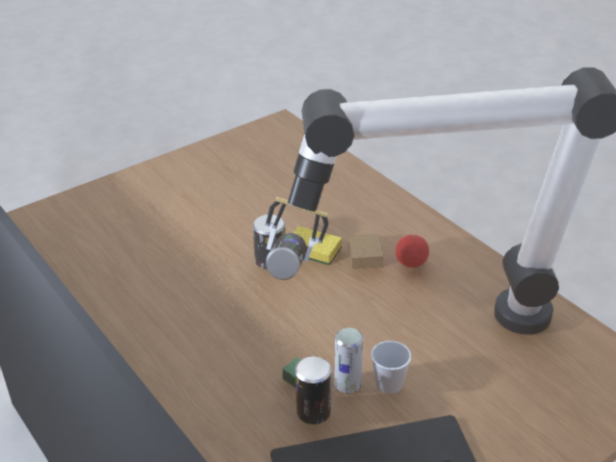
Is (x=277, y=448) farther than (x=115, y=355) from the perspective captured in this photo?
Yes

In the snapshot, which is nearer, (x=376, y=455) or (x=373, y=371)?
(x=376, y=455)

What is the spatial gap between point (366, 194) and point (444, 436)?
31.64 inches

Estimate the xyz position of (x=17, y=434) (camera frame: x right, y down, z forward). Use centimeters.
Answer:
(-81.4, 57.1, 247.1)

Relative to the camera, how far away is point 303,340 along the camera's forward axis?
1.847 metres

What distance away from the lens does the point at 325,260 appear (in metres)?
2.037

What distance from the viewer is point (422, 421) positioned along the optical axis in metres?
1.655

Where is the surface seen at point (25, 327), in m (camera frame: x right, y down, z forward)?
(-0.612, 0.210, 1.909)

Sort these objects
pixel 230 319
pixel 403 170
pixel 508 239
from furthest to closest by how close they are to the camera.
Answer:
pixel 403 170
pixel 508 239
pixel 230 319

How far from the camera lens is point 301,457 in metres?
1.590

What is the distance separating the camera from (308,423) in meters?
1.660

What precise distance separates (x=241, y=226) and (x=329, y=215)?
0.732 feet

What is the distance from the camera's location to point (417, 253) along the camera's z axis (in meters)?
1.987

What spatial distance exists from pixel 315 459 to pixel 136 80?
2.923m

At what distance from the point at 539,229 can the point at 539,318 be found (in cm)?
22.1

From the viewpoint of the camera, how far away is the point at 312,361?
162.9 centimetres

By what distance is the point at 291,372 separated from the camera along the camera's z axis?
5.687 ft
